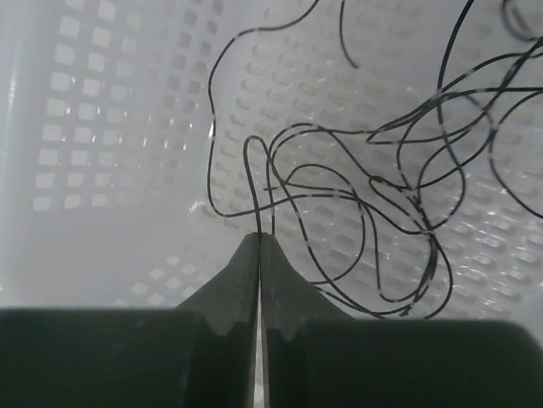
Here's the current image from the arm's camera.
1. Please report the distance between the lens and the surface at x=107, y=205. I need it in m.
0.193
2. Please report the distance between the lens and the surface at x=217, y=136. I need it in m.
0.224
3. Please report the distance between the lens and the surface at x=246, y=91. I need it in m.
0.215
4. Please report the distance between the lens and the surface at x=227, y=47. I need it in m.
0.205
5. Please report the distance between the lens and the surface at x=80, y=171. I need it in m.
0.173
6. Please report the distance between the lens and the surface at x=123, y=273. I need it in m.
0.206
